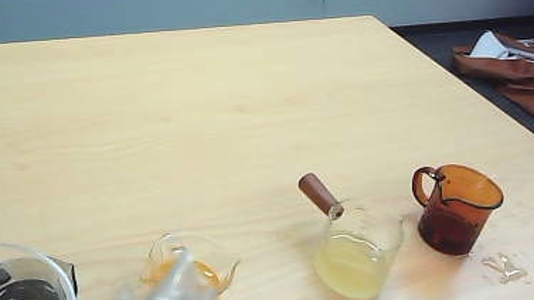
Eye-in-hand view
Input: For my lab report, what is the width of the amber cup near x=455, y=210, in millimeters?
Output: 73 millimeters
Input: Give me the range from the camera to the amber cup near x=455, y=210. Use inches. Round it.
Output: 22 inches
